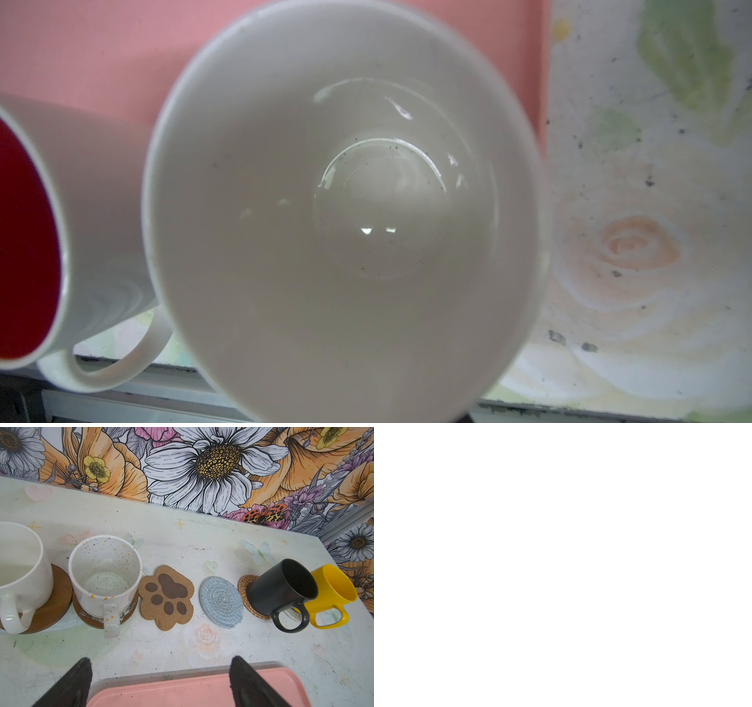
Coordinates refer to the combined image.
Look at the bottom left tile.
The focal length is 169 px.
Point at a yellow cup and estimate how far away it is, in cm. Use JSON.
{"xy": [333, 594], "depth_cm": 33.0}
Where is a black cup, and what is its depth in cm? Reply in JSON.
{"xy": [283, 588], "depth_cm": 30.8}
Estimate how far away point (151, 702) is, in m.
0.24
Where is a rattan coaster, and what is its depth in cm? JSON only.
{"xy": [246, 588], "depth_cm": 40.1}
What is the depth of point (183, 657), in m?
0.29
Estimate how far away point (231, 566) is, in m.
0.43
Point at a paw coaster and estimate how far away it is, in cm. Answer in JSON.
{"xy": [165, 597], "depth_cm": 32.9}
